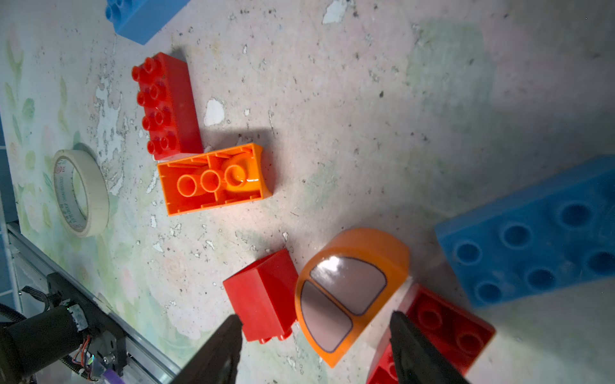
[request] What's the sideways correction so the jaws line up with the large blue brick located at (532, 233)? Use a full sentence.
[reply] The lateral offset of the large blue brick located at (532, 233) from the gripper fingertips is 3.0 in right.
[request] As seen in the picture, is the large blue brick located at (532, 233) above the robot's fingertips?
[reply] Yes.
